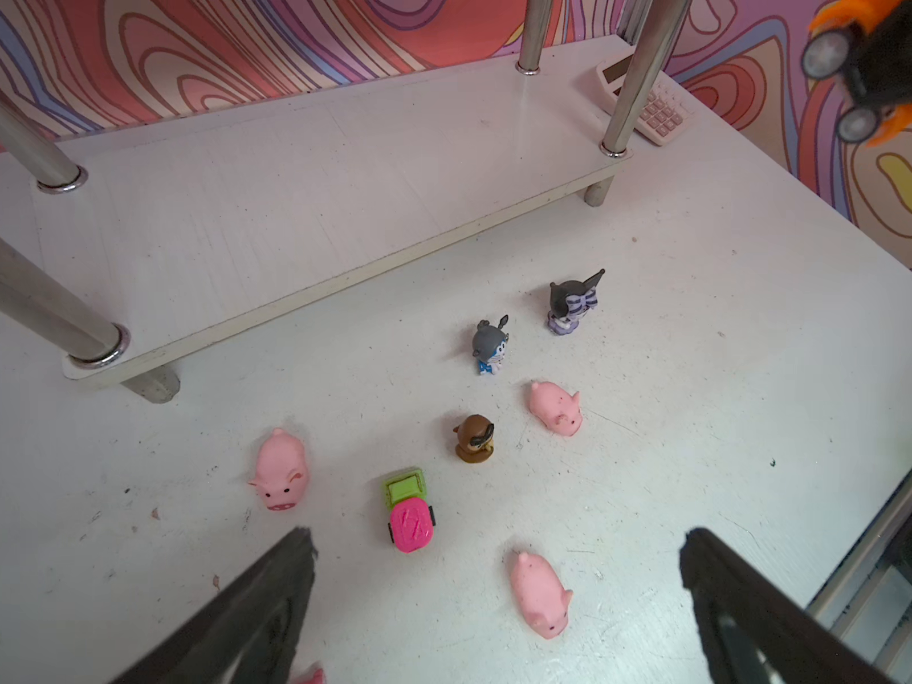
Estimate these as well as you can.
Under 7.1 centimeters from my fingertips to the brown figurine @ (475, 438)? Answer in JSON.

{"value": false}

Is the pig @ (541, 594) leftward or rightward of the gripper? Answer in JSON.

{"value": "right"}

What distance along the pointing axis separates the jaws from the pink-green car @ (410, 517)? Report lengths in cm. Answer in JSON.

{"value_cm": 10.8}

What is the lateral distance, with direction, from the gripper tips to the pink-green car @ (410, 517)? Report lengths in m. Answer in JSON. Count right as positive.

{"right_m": -0.055}

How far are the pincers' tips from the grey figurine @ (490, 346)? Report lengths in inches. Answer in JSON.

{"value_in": 8.5}

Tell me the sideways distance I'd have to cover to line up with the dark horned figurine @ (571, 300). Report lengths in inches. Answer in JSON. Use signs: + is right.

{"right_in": 2.5}

